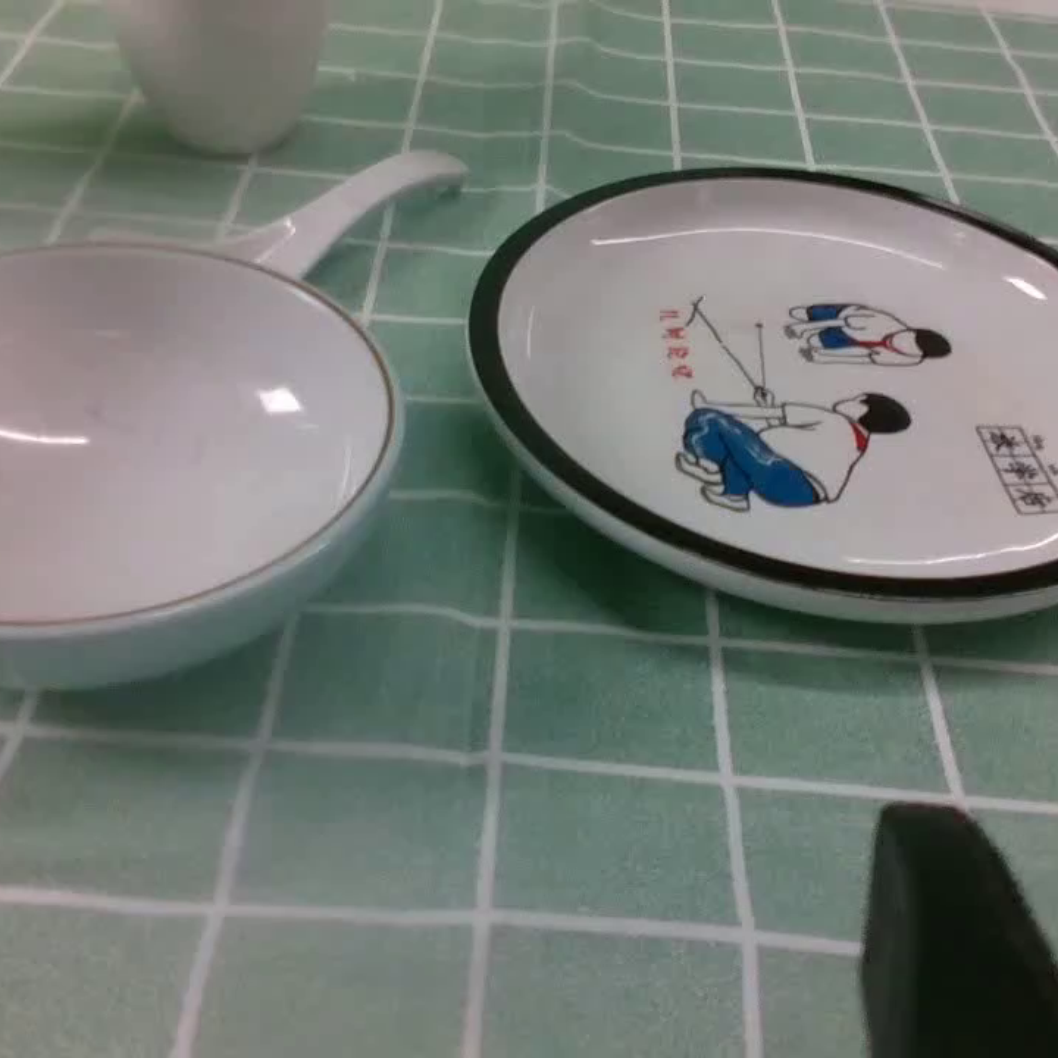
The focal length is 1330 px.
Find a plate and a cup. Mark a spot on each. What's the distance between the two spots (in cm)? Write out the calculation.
Plate: at (825, 387), depth: about 37.2 cm
Cup: at (218, 53), depth: about 40.8 cm
Difference in the image plane: about 20.8 cm
Depth difference = 40.8 - 37.2 = 3.6 cm
Straight-line distance = sqrt(difference in the image plane^2 + depth difference^2) = sqrt(20.8^2 + 3.6^2) = 21.1 cm
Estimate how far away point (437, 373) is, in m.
0.369
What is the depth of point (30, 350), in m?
0.317
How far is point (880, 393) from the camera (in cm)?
37.2
